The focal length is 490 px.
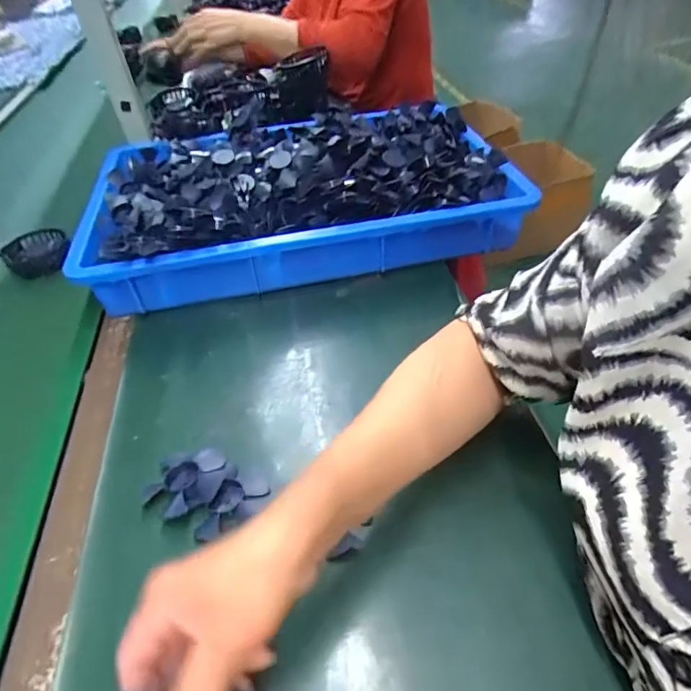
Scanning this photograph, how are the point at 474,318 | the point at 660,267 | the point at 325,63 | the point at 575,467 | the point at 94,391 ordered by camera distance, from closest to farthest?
the point at 660,267, the point at 575,467, the point at 474,318, the point at 94,391, the point at 325,63

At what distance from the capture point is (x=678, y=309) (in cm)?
22.1

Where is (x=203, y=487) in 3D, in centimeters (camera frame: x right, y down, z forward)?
(-11.8, 11.9, 40.5)

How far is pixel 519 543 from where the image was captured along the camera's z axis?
1.222ft

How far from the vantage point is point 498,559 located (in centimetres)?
36.9

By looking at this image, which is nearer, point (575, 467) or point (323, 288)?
point (575, 467)

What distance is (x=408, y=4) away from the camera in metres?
0.932

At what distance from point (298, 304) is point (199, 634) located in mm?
401

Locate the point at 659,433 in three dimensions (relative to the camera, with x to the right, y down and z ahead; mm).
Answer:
(151, 42, 234)

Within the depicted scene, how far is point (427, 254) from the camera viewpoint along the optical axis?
614 millimetres

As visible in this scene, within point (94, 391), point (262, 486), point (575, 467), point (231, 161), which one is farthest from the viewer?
point (231, 161)

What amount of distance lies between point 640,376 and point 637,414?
0.021 metres

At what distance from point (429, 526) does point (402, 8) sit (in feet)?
3.068

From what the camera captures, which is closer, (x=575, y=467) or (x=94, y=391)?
(x=575, y=467)

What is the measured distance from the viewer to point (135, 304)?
0.584 meters

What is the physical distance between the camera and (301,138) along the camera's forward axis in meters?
0.686

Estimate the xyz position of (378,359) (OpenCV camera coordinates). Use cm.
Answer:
(3.6, 1.6, 53.8)

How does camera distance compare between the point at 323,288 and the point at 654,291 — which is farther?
the point at 323,288

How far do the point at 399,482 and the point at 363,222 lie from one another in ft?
1.076

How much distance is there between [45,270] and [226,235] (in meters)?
0.327

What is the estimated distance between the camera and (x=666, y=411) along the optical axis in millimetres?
234

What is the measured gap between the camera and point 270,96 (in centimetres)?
87.3

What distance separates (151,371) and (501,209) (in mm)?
443
